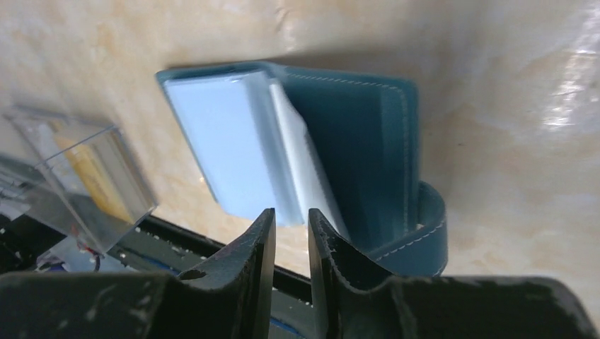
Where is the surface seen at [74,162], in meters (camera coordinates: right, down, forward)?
(-0.198, -0.008, 0.266)

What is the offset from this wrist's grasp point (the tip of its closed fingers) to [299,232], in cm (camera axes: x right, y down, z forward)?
(0.4, 2.2, 6.6)

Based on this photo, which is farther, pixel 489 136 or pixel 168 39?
pixel 168 39

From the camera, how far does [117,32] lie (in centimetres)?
18.5

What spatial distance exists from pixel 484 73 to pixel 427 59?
0.067 feet

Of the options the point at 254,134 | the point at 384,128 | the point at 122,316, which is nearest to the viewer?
the point at 122,316

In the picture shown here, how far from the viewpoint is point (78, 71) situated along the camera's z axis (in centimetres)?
23.1

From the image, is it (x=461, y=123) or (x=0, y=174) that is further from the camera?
(x=0, y=174)

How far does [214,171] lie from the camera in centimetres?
19.2

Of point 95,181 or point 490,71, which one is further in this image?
point 95,181

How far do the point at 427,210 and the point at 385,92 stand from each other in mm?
55

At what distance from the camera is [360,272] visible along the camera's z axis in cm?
7.4

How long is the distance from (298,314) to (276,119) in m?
0.211

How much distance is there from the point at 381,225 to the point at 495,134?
6.3 centimetres

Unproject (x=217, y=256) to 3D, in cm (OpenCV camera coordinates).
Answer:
(-2.4, 2.4, 8.9)

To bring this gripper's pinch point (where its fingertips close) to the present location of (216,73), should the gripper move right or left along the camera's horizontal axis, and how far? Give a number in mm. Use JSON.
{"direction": "left", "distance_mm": 39}

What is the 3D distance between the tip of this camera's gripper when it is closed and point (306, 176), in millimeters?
20

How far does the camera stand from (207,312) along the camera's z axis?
47mm

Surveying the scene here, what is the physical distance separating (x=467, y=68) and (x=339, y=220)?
0.290 ft

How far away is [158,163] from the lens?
253 millimetres

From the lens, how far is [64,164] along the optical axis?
309 mm

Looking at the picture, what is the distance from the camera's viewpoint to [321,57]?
5.25 inches

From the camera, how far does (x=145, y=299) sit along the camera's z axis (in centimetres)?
3.3

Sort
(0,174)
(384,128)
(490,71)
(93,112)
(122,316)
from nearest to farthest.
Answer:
(122,316) → (490,71) → (384,128) → (93,112) → (0,174)

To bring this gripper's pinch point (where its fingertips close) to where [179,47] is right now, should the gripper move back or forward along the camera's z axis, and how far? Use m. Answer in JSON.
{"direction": "forward", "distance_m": 0.020}

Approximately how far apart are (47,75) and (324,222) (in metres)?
0.284

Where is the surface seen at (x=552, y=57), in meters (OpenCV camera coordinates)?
(0.081, -0.036, 0.096)
